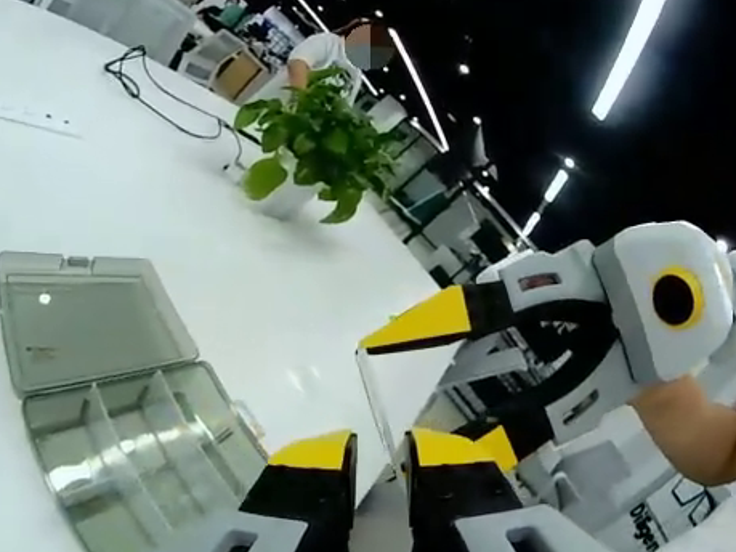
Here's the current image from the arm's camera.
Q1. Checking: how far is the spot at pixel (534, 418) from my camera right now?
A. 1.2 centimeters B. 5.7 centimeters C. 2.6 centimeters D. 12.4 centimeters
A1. D. 12.4 centimeters

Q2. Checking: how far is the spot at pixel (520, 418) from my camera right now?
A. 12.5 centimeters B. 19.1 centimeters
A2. A. 12.5 centimeters

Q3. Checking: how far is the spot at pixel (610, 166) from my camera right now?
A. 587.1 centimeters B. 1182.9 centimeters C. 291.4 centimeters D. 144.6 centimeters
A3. C. 291.4 centimeters

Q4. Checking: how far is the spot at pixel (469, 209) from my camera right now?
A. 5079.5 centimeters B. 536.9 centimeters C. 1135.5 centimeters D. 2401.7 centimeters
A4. B. 536.9 centimeters

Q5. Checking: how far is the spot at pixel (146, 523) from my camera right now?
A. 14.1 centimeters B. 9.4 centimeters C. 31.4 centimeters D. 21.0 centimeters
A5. A. 14.1 centimeters

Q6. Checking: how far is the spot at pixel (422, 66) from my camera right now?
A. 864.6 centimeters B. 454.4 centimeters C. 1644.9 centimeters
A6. B. 454.4 centimeters

